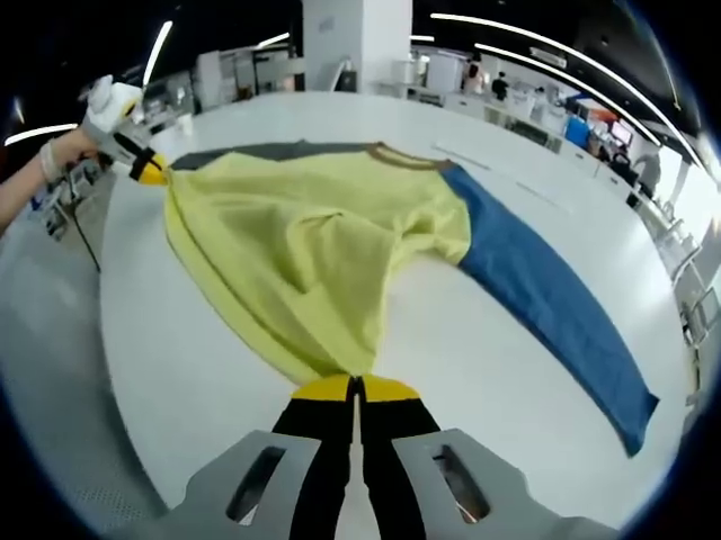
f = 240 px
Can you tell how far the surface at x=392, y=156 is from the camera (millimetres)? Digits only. 339
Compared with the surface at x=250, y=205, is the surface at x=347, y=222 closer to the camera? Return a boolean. true
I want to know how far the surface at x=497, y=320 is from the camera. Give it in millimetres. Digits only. 154
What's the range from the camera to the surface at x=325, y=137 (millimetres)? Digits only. 416
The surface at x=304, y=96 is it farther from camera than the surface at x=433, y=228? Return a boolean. true
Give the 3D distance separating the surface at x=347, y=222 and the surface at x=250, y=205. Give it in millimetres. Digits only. 111
